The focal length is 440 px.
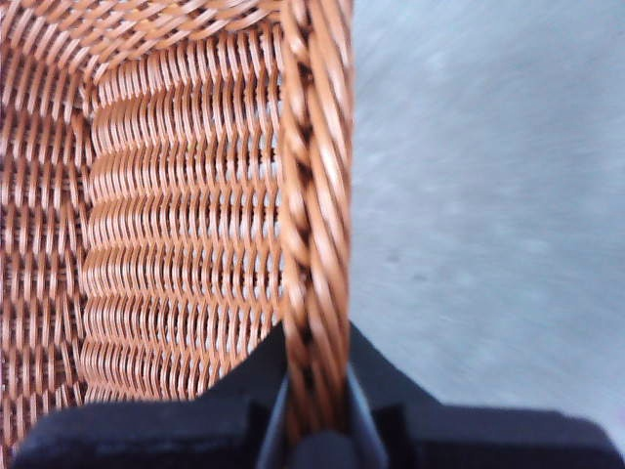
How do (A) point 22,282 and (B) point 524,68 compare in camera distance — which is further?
(B) point 524,68

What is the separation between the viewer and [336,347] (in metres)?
0.091

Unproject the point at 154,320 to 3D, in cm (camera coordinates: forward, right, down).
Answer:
(20.9, -7.8, 4.2)

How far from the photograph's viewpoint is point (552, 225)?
1.041 ft

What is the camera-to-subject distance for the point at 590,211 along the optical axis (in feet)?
1.024

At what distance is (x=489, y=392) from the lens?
311 mm

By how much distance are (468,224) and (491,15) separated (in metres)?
0.172

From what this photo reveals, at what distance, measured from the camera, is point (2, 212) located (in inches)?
8.39

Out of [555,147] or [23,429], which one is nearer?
[23,429]

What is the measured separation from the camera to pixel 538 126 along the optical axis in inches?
13.01

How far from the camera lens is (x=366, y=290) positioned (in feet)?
1.135

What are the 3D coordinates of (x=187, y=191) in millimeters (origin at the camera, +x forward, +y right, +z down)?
(205, -62, -19)

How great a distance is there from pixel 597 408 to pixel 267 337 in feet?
0.934

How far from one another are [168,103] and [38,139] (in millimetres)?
74

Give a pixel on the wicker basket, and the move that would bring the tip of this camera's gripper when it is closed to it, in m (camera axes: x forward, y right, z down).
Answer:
[176,215], offset (0.073, -0.068, -0.034)

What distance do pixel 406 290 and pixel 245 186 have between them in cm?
18.9

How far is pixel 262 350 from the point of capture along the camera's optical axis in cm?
10.0
